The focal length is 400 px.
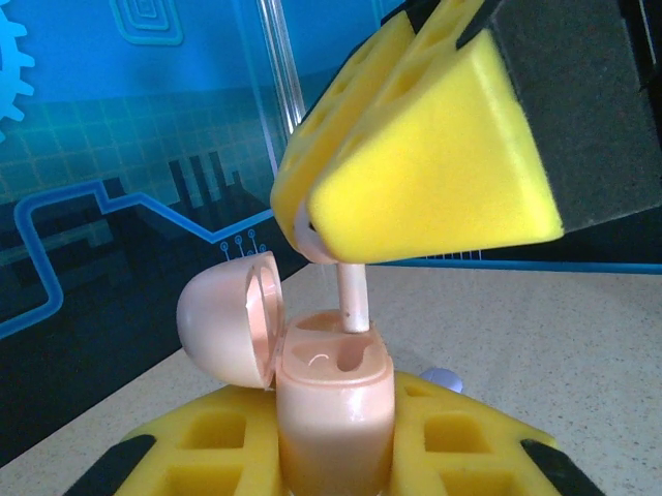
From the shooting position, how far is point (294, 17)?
32.09 inches

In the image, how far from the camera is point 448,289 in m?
0.671

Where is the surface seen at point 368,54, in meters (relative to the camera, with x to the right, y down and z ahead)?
(0.010, -0.051, 0.106)

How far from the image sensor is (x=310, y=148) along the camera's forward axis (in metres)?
0.087

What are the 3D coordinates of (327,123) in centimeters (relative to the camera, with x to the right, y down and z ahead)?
(-0.1, -2.7, 8.8)

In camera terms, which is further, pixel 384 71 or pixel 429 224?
pixel 384 71

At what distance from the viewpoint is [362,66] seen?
95 mm

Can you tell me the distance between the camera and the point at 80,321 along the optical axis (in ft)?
1.796

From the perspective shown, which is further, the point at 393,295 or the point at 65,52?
the point at 393,295

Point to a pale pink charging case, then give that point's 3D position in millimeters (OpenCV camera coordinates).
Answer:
[333, 399], at (0, 22, 59)

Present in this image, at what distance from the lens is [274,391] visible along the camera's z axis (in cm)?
7.5

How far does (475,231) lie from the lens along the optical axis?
0.065m

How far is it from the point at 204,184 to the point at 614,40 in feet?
2.332

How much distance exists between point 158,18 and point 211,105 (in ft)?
0.508

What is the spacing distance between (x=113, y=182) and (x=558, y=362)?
0.631 m

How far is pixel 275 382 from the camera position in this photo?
6.9 centimetres

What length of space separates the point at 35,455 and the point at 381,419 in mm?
598

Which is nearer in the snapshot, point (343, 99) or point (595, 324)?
point (343, 99)
